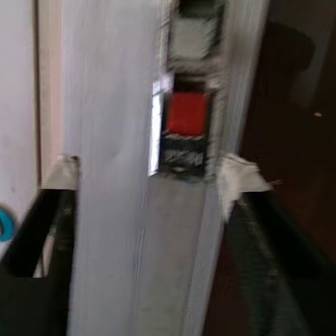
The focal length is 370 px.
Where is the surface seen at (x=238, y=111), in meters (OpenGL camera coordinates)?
(0.027, 0.022, -0.151)

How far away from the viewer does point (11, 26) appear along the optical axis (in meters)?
0.353

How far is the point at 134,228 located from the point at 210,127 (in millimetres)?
60

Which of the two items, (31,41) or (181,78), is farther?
(31,41)

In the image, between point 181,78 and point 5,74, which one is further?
point 5,74

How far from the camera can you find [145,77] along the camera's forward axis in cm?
15.0

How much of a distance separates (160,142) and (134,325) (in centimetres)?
10.3

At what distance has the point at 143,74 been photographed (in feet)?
0.491

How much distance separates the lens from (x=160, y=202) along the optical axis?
6.43 inches

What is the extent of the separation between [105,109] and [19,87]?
0.848 feet

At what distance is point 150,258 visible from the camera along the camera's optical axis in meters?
0.174

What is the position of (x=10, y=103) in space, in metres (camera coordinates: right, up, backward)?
(-0.171, 0.070, -0.377)

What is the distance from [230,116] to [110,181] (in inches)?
2.34

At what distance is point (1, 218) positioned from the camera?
420 mm

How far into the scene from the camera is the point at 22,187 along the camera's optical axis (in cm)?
40.6

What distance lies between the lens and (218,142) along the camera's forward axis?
15.0cm
